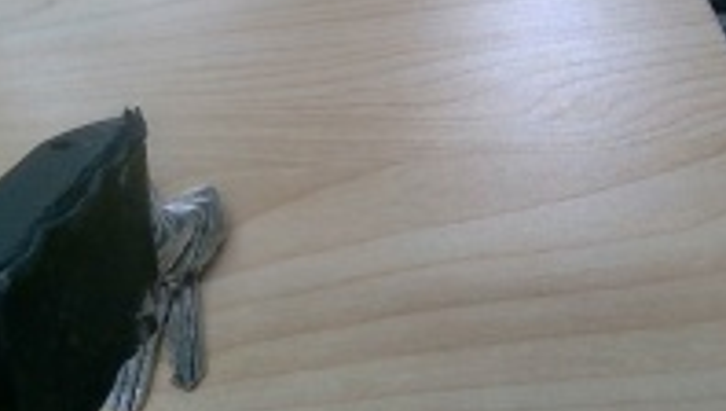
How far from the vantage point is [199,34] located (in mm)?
249

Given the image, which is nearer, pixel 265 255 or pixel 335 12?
pixel 265 255

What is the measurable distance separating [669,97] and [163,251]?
0.126 m

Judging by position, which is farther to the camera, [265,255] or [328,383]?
[265,255]

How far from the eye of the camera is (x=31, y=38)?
26.4cm

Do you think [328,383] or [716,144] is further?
[716,144]

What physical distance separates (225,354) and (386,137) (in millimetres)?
68

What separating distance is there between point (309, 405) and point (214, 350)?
24mm

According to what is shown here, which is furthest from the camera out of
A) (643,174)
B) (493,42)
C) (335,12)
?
(335,12)

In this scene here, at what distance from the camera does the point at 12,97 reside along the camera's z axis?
239 millimetres

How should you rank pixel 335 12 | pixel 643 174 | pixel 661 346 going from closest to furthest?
pixel 661 346 → pixel 643 174 → pixel 335 12

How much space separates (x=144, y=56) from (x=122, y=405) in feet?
0.406

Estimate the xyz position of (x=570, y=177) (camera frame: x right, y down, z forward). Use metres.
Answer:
(0.047, -0.006, 0.180)

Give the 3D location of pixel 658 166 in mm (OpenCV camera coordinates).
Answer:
(67, -9, 177)

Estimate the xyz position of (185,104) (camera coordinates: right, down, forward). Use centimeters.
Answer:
(-4.9, -2.8, 22.3)

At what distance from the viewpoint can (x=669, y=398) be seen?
0.139 metres

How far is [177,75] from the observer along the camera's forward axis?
0.234 metres

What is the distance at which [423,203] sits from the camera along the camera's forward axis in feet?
0.593

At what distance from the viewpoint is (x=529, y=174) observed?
18.2cm

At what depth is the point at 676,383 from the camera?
14.0 cm

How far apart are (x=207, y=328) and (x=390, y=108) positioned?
75mm

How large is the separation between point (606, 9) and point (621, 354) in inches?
4.63

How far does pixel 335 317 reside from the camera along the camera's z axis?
6.41 inches
